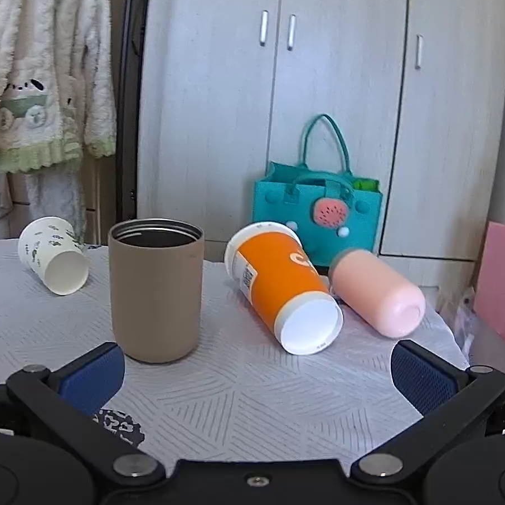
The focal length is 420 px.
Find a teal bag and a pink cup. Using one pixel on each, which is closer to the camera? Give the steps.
Teal bag: at (315, 212), depth ≈ 90.9 cm
Pink cup: at (376, 301), depth ≈ 38.5 cm
Compare the depths: 38.5 < 90.9
Answer: pink cup
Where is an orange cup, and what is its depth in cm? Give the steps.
Position in the image: (278, 287)
Edges: (253, 310), (314, 267)
Size in the image = √((314 - 253)² + (310 - 267)²) = 75 px
True size ≈ 6.8 cm
Distance from the camera = focal length × true size / size in the image = 420 × 6.8 / 75 = 38.1 cm
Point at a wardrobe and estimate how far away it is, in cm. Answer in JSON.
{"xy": [306, 58], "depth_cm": 99.3}
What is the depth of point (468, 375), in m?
0.09
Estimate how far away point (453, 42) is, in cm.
96.5
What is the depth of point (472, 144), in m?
1.06
